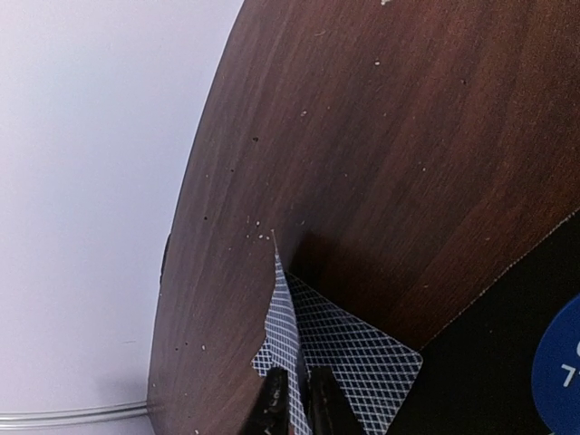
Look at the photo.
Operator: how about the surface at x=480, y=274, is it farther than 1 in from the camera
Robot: yep
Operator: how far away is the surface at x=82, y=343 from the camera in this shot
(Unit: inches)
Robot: 14.9 in
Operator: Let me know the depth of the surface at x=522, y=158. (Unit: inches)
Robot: 2.8 in
